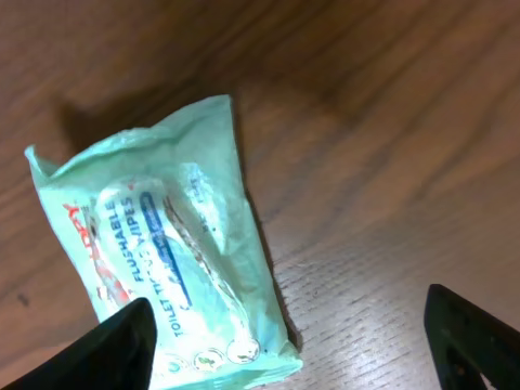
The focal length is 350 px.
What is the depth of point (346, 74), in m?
0.140
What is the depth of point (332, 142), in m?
0.146
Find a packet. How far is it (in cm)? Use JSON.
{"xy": [144, 198], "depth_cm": 11.9}
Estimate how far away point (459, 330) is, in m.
0.075
